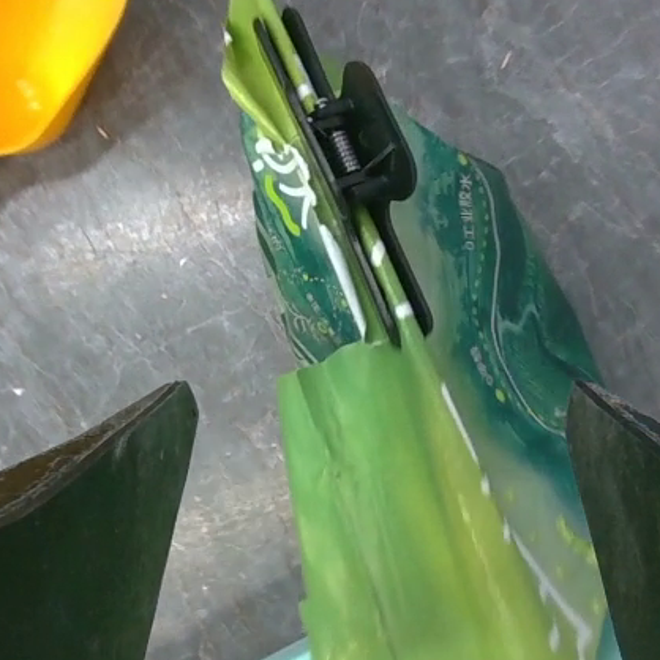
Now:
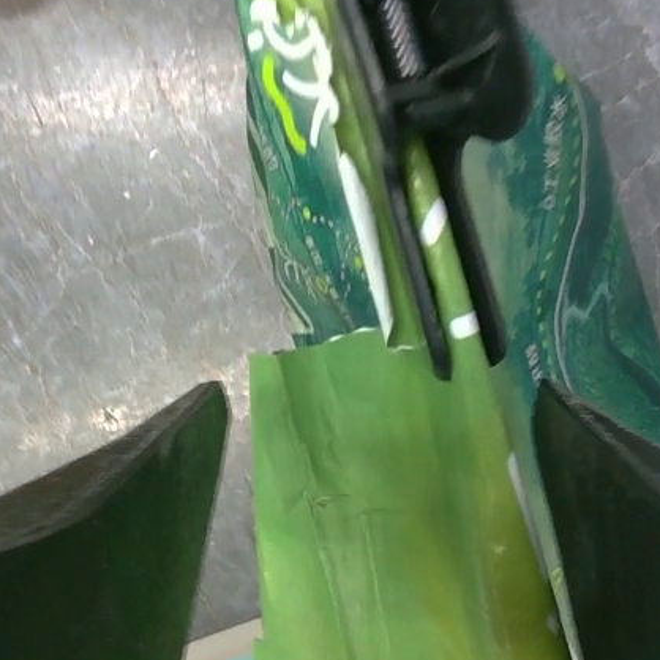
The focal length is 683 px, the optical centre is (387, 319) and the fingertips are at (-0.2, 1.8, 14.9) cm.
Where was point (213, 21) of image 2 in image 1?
[220, 156]
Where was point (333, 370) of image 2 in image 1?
[334, 374]
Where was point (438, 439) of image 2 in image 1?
[407, 402]
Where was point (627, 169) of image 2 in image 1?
[555, 226]
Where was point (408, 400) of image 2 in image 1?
[384, 379]
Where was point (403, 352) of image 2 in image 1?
[376, 347]
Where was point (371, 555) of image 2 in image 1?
[373, 508]
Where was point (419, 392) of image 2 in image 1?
[391, 372]
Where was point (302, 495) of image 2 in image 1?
[323, 472]
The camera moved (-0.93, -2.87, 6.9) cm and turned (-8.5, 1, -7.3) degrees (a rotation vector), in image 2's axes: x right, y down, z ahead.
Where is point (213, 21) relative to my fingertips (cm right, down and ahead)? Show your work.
In image 1: (220, 156)
Lens distortion: small, but the parallax is too slight for a reliable depth
Depth by eye ≈ 28.5 cm
Right of the camera = (x − centre x) × depth ÷ focal length = (213 − 387) × 28.5 ÷ 683 = -7.3 cm
Down from the camera = (y − centre y) × depth ÷ focal length = (21 − 319) × 28.5 ÷ 683 = -12.4 cm
From the fingertips = (right, down, depth) − fingertips = (-7.3, -12.4, 28.5) − (-0.2, 1.8, 14.9) = (-7.1, -14.2, 13.6) cm
If I closed now, would that point be between the fingertips? no
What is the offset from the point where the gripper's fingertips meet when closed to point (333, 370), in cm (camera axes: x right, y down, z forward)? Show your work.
In image 1: (334, 374)
Lens distortion: small
Without the rotation = (334, 374) rotated by (8.5, -1, 7.3) degrees = (322, 265)
Disparity in y = 265 − 370 = -105 px
Pixels from centre = 265 − 319 = -54 px
Depth = (focal length × move down − pixels from centre × move ahead) ÷ disparity = (683 × (-2.87) − (-54) × 6.9) ÷ (-105) = (-1960.21 − (-372.6)) ÷ (-105) = -1587.61 ÷ (-105) = 15.1 cm
Right of the camera = (x − centre x) × depth ÷ focal length = (333 − 387) × 15.1 ÷ 683 = -1.2 cm
Down from the camera = (y − centre y) × depth ÷ focal length = (370 − 319) × 15.1 ÷ 683 = 1.1 cm
From the fingertips = (right, down, depth) − fingertips = (-1.2, 1.1, 15.1) − (-0.2, 1.8, 14.9) = (-1.0, -0.7, 0.2) cm
If I closed now, would that point be between the fingertips? maybe
